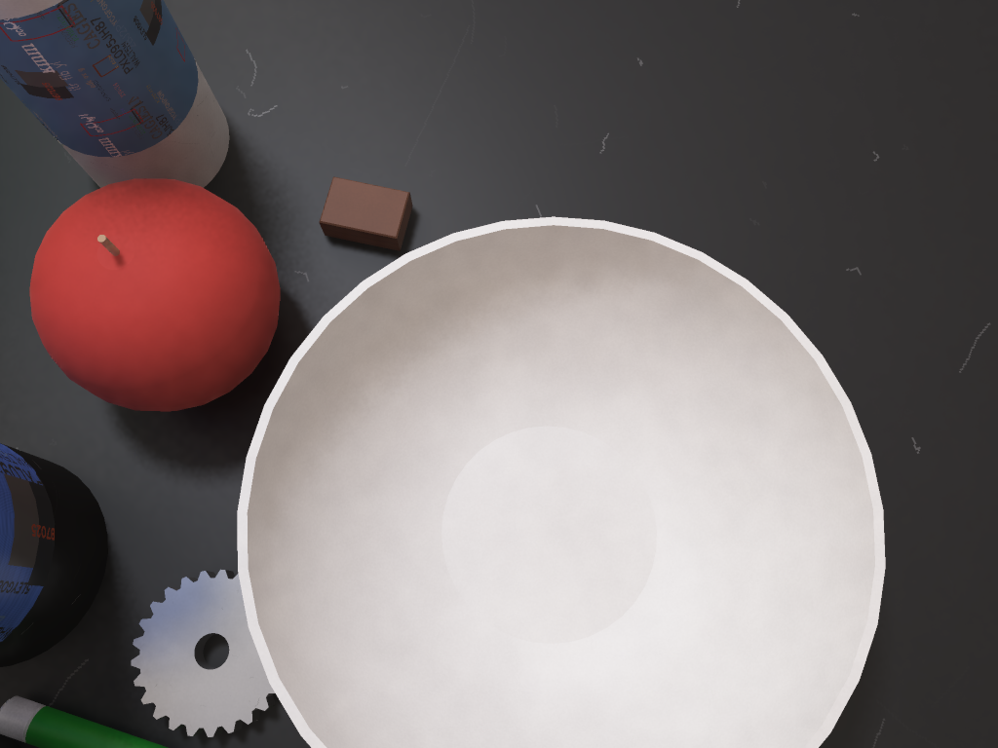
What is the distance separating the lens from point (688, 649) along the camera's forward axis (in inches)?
11.68

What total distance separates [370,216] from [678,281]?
0.408 feet

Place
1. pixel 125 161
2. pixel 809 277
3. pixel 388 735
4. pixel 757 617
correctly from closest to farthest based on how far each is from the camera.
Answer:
1. pixel 388 735
2. pixel 757 617
3. pixel 125 161
4. pixel 809 277

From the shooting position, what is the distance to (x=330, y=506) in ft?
0.974

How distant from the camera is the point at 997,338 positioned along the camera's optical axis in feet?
1.120

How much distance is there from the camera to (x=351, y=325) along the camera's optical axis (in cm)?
28.5

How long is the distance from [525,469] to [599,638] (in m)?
0.065

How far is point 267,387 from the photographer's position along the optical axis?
33.5 centimetres

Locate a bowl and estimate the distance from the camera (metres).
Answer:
(559, 505), 0.319 metres

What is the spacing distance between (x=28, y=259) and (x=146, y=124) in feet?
0.288

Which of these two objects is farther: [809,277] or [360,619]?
[809,277]

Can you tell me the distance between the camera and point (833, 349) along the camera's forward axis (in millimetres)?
340

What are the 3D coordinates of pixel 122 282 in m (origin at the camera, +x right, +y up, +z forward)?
(-0.116, 0.028, 0.267)

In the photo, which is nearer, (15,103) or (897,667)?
(897,667)

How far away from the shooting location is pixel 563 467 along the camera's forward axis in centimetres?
32.3

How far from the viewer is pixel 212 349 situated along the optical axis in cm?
28.1

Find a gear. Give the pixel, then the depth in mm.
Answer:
[184,662], 298 mm

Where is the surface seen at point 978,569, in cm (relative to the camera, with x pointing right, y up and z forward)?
(17.5, -7.1, 31.7)

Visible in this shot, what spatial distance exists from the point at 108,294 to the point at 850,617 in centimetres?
24.5
